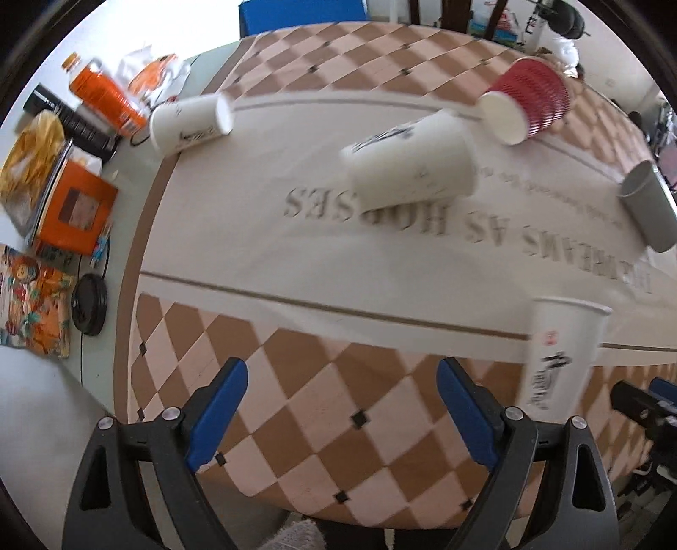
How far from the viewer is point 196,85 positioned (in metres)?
0.296

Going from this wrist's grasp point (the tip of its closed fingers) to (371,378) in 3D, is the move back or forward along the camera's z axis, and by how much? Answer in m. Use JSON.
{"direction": "forward", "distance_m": 0.059}

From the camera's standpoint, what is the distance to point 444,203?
205 millimetres

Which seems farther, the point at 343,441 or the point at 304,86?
the point at 304,86

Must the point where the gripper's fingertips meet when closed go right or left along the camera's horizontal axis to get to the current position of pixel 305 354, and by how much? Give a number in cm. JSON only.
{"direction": "left", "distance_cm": 2.7}

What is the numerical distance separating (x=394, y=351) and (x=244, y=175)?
218 millimetres

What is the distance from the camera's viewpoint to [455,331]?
187 mm

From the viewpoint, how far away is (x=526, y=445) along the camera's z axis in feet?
0.163

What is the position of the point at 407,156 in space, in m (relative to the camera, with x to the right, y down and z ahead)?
(0.045, -0.086, 0.155)

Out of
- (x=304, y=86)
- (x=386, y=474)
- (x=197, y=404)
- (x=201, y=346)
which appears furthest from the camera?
(x=304, y=86)

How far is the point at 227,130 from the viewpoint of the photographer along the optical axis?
0.796 feet

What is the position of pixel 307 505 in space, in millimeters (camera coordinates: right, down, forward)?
(-31, 204, 174)

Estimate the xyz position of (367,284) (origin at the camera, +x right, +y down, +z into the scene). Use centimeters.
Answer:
(2.1, -0.1, 20.2)

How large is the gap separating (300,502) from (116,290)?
1.059 feet

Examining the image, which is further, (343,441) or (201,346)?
(201,346)

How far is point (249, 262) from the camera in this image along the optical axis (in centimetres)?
21.8

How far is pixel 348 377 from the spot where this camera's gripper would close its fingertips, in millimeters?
72

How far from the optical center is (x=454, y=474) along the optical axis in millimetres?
164

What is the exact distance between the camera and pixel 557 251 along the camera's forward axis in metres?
0.184

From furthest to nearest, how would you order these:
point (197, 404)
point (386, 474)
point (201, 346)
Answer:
1. point (201, 346)
2. point (386, 474)
3. point (197, 404)

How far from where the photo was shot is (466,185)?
0.522ft

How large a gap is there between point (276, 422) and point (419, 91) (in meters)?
0.376

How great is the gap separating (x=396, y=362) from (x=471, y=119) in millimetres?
266

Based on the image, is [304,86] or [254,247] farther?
[304,86]

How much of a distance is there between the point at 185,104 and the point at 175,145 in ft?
0.173

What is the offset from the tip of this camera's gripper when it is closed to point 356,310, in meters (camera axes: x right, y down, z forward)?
(0.013, -0.015, 0.069)

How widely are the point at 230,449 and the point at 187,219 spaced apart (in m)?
0.237
